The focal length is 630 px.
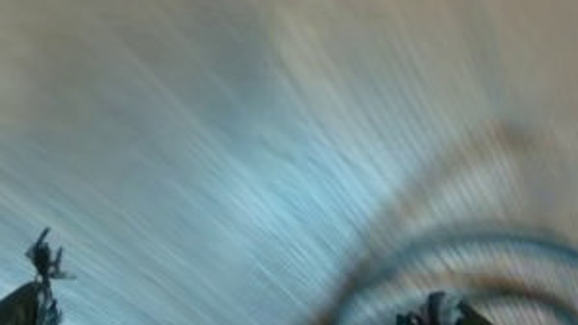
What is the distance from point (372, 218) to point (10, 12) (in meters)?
0.122

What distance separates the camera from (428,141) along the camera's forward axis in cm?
18.8

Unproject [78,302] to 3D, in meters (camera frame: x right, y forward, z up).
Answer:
(-0.058, 0.172, -0.038)

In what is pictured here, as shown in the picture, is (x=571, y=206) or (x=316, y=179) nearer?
(x=316, y=179)

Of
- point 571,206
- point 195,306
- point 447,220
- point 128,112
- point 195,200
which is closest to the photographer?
point 128,112

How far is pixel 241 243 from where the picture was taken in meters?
0.183

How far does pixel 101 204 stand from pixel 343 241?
78mm

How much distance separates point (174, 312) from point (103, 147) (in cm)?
6.5

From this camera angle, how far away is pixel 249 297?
0.647 ft

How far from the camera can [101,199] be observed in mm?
155

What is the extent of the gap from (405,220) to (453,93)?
0.151 feet

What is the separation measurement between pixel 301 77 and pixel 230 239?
5.3cm

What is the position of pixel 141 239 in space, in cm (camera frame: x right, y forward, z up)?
(-4.0, 16.8, -2.0)

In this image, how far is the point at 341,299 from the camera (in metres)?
0.215

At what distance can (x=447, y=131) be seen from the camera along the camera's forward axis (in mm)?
189

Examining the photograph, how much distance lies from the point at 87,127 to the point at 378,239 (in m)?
0.103

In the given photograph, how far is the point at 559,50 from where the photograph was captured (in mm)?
187

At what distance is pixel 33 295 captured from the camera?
0.086 meters

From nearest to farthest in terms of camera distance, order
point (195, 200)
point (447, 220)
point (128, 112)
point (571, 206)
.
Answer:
point (128, 112) < point (195, 200) < point (447, 220) < point (571, 206)

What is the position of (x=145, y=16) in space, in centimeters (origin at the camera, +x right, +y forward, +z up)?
(-3.1, 13.1, 3.2)

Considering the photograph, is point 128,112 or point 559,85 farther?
point 559,85

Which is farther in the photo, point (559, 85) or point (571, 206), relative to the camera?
point (571, 206)

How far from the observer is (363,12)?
0.152 m
